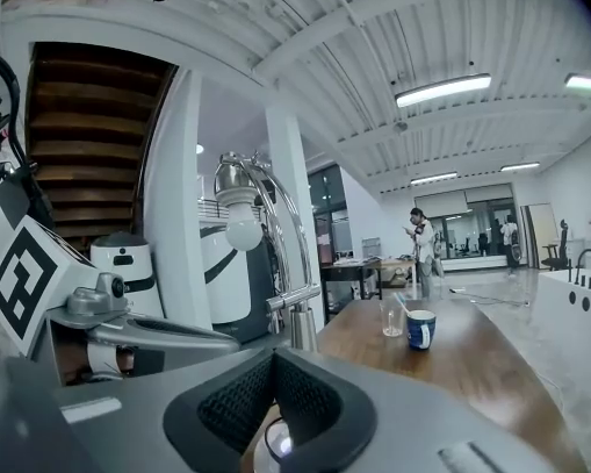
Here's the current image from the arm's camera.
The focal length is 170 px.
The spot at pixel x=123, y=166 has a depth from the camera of 1.35 m.
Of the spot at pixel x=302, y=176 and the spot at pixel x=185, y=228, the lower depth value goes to the spot at pixel x=185, y=228.
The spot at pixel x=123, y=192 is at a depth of 1.46 m.
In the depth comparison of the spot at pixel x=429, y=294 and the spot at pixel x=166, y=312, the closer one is the spot at pixel x=166, y=312.
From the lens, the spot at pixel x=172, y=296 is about 1.11 m away.
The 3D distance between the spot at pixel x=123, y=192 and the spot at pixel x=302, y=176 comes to 1.99 m.
